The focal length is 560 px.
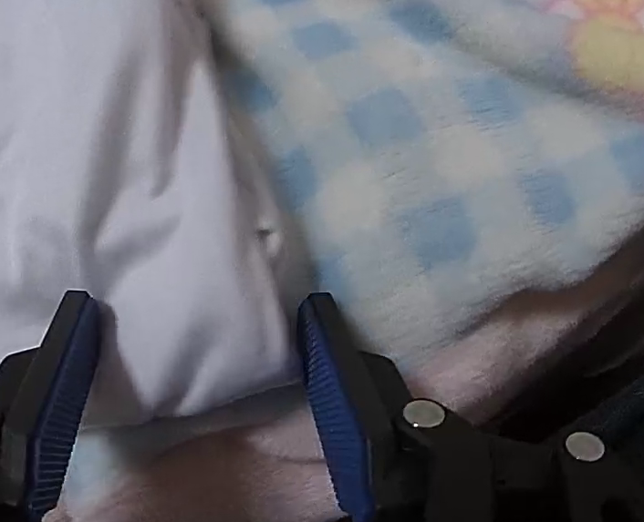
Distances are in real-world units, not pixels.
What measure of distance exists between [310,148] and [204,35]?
0.039 metres

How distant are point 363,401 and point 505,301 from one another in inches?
1.97

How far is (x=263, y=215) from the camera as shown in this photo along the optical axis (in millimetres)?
118

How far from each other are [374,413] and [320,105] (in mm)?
77

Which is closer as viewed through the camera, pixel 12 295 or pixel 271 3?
pixel 12 295

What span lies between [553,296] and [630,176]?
3.4 cm

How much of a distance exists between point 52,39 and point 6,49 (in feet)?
0.065

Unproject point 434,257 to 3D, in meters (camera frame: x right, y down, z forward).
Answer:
(0.025, 0.000, 0.122)

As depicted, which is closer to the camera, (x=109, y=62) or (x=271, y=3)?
(x=109, y=62)

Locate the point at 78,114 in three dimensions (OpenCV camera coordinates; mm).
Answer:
(-53, -32, 112)

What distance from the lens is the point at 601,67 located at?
0.114 meters

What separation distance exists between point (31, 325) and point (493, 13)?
13.5 centimetres

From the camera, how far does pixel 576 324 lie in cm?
13.9

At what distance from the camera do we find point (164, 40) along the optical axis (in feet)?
0.378

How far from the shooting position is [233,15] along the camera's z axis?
0.147 metres

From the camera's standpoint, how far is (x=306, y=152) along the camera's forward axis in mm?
131

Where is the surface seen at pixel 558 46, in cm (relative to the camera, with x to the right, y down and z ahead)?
(5.9, -4.7, 11.9)

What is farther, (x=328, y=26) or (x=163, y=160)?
(x=328, y=26)

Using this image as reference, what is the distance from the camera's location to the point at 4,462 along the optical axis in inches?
2.62

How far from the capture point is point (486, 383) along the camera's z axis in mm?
130

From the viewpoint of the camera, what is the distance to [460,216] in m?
0.122
